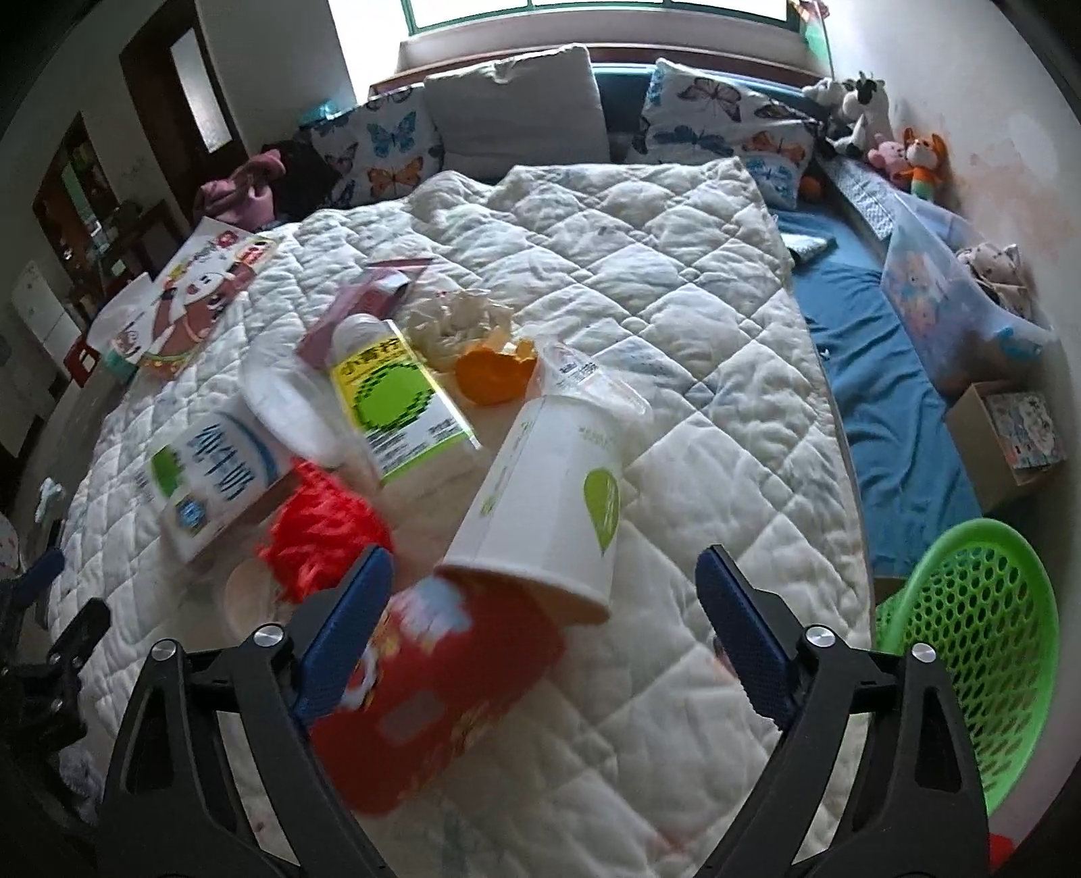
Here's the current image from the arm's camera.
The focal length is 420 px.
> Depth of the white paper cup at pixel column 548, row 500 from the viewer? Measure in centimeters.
about 14.5 centimeters
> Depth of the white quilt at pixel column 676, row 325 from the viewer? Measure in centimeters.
about 27.1 centimeters
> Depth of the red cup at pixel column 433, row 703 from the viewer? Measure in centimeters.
about 10.9 centimeters
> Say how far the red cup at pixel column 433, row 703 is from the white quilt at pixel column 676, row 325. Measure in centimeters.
about 26.1 centimeters
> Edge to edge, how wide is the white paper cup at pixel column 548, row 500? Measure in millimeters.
about 55 millimeters
